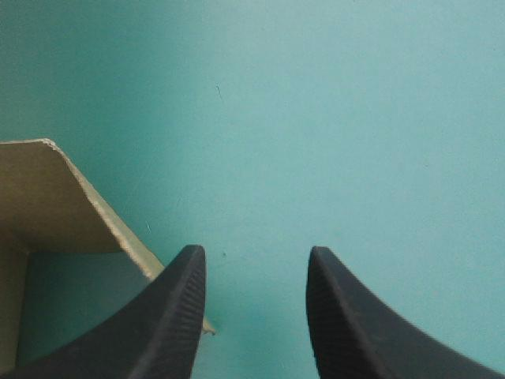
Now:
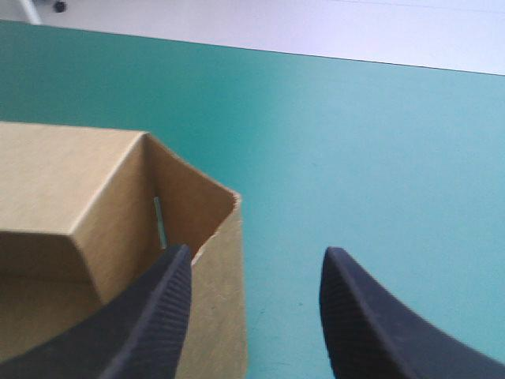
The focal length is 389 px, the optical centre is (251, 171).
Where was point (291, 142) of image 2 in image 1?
[192, 68]
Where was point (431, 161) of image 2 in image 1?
[346, 72]
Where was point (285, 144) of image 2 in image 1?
[185, 72]
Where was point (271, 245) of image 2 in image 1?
[185, 199]
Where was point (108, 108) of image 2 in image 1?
out of view
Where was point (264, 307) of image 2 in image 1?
hidden
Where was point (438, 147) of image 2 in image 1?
[353, 53]
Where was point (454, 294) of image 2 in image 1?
[372, 219]
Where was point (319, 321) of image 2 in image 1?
[243, 272]
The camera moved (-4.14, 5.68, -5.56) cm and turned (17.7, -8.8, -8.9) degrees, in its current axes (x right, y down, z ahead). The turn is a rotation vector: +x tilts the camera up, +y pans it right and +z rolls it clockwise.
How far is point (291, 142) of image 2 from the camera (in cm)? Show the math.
Same point in image 1: (192, 68)
Lens distortion: small
Without the rotation = (192, 68) rotated by (-17.7, 8.8, 8.9) degrees = (260, 188)
Disparity in y = 188 - 142 = 46 px
Pixels from centre = 188 - 171 = 17 px
Depth = (focal length · move down - pixels from centre · move ahead) / disparity = (389 · 5.68 - 17 · (-5.56)) / 46 = (2209.52 - (-94.52)) / 46 = 2304.04 / 46 = 50.1 cm
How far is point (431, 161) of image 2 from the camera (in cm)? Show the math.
Same point in image 1: (346, 72)
Lens distortion: small
Without the rotation = (346, 72) rotated by (-17.7, 8.8, 8.9) degrees = (415, 213)
Disparity in y = 213 - 161 = 52 px
Pixels from centre = 213 - 171 = 42 px
Depth = (focal length · move down - pixels from centre · move ahead) / disparity = (389 · 5.68 - 42 · (-5.56)) / 52 = (2209.52 - (-233.52)) / 52 = 2443.04 / 52 = 47.0 cm
